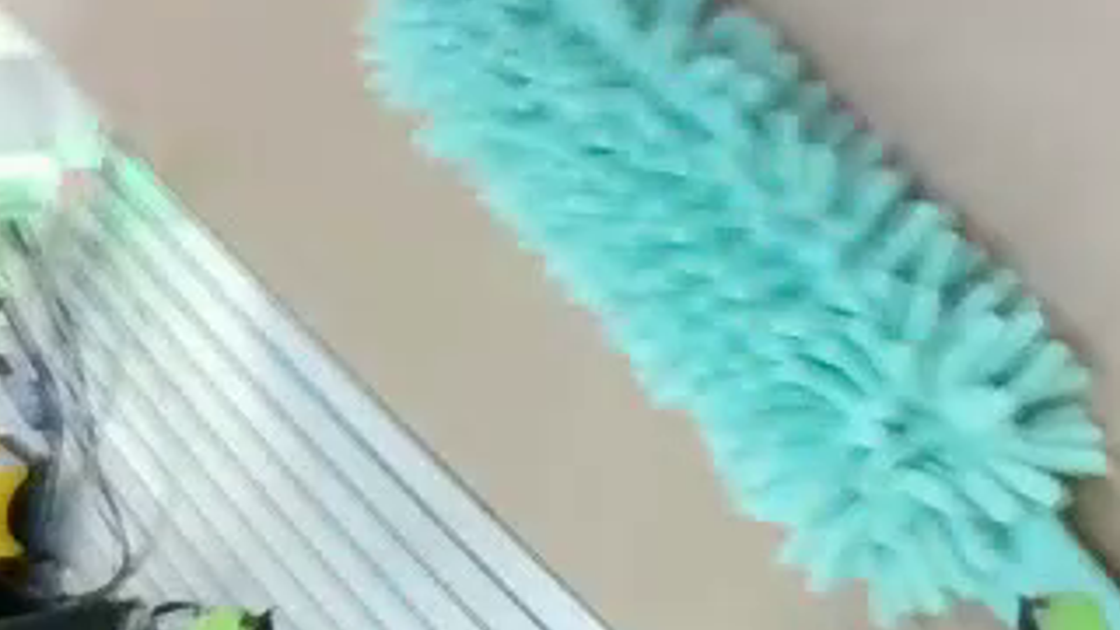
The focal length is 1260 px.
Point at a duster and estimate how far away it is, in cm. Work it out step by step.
Pixel: (722, 281)
Edge pixels: (738, 507), (1009, 270)
Size in the image = √((1009 − 738)² + (507 − 270)²) = 360 px
Actual size ≈ 10.5 cm
Depth = focal length × actual size ÷ size in the image = 1260 × 10.5 ÷ 360 = 36.8 cm
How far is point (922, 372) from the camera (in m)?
0.33
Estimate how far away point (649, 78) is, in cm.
36.9
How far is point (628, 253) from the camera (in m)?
0.38
